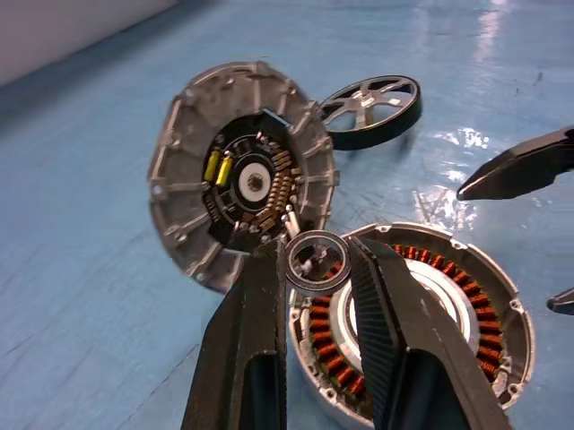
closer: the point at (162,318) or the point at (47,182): The point at (162,318).
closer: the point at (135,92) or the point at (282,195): The point at (282,195).
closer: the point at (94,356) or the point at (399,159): The point at (94,356).
